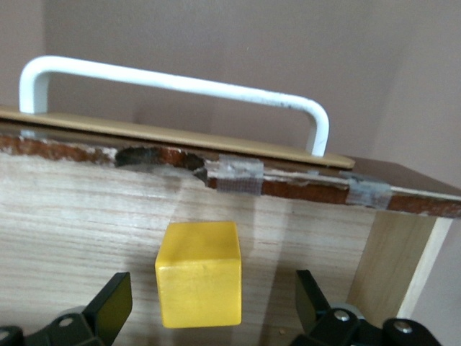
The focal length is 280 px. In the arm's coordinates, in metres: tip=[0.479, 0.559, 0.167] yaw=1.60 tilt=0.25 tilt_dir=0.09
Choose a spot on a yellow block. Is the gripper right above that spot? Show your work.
Yellow block: at (199, 259)
Spot straight below the gripper: (213, 275)
Gap right in the image ≈ -0.008 m
Gap up in the image ≈ 0.013 m
Image right, in the arm's axes = (cos(yaw), sin(yaw)) = (cos(1.60), sin(1.60)) = (-0.029, 1.000)
Image up, in the arm's axes = (-sin(yaw), cos(yaw)) = (-1.000, -0.029)
Move = gap right · image right + gap up · image up = -0.008 · (-0.029, 1.000) + 0.013 · (-1.000, -0.029) = (-0.013, -0.008) m
New position = tip + move = (0.479, 0.559) + (-0.013, -0.008) = (0.466, 0.551) m
Length of the move = √((-0.013)² + (-0.008)²) = 0.015 m
Lined up (within 0.02 m)? 0.015 < 0.02, so yes
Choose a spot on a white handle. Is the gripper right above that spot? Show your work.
White handle: at (36, 75)
Spot straight below the gripper: (213, 275)
Gap right in the image ≈ -0.087 m
Gap up in the image ≈ 0.113 m
Image right, in the arm's axes = (cos(yaw), sin(yaw)) = (cos(1.60), sin(1.60)) = (-0.029, 1.000)
Image up, in the arm's axes = (-sin(yaw), cos(yaw)) = (-1.000, -0.029)
Move = gap right · image right + gap up · image up = -0.087 · (-0.029, 1.000) + 0.113 · (-1.000, -0.029) = (-0.110, -0.090) m
New position = tip + move = (0.479, 0.559) + (-0.110, -0.090) = (0.369, 0.469) m
Length of the move = √((-0.110)² + (-0.090)²) = 0.142 m
Lined up (within 0.02 m)? 0.142 ≥ 0.02, so no
